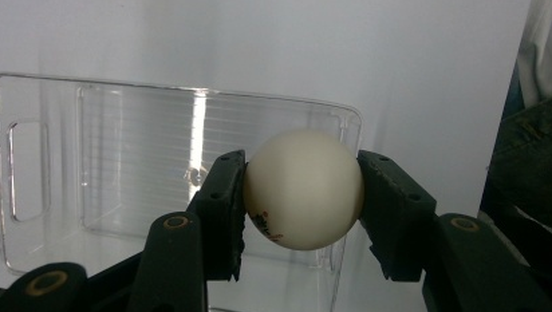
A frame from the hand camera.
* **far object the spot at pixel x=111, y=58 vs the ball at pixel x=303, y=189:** the spot at pixel x=111, y=58
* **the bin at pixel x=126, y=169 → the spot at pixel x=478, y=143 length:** 0.33 metres
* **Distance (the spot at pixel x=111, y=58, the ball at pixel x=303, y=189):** 0.27 metres
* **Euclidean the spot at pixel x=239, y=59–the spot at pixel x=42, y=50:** 0.19 metres
